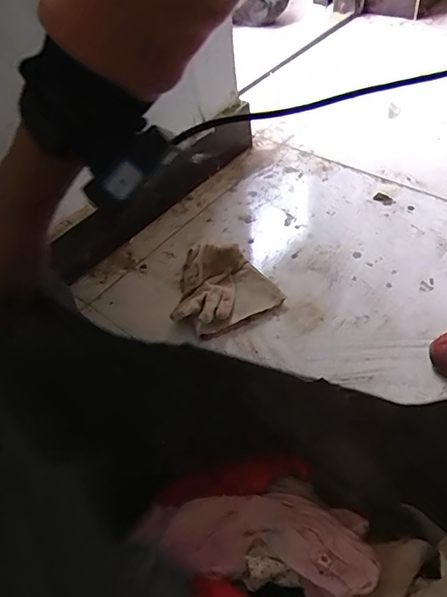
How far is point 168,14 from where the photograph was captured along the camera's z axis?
0.818 feet

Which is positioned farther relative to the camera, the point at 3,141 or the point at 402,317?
the point at 402,317

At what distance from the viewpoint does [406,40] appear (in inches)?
55.64

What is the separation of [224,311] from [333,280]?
0.195 meters

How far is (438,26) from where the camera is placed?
1358 mm

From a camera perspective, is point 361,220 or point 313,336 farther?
point 361,220

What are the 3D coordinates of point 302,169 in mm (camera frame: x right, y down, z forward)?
(169, -274, 1000)

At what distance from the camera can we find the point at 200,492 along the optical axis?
47.7 cm

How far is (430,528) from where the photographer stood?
0.454m

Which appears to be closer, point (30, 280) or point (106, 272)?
point (30, 280)

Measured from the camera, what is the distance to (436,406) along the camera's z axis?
38.4 centimetres

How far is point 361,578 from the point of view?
1.286 ft

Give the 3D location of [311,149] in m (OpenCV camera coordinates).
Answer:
(0.196, -0.332, 1.044)

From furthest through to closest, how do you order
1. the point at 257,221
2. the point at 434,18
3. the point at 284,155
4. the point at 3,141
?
the point at 434,18
the point at 284,155
the point at 257,221
the point at 3,141

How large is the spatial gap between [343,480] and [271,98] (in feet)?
3.488

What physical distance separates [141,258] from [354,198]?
432 millimetres

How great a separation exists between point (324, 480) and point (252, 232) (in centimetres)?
48.5

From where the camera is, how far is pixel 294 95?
52.65 inches

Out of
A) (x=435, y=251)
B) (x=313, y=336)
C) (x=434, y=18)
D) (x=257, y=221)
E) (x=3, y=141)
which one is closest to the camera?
(x=3, y=141)

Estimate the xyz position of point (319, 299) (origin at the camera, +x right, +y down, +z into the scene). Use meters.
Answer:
(0.156, 0.002, 0.770)

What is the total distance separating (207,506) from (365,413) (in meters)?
0.178

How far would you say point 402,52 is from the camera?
1422mm

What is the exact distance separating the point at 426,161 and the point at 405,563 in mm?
784
